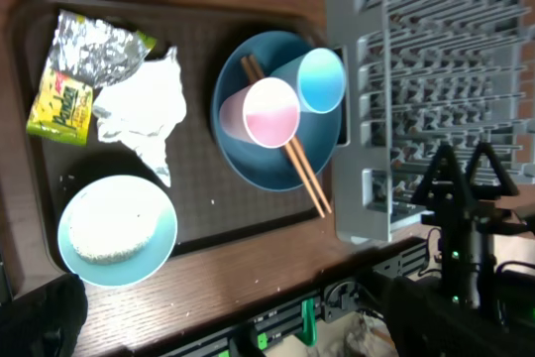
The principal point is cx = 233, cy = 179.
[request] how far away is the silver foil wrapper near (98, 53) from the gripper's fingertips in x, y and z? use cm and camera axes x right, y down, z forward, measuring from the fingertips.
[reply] [-13.9, -16.4, 23.5]
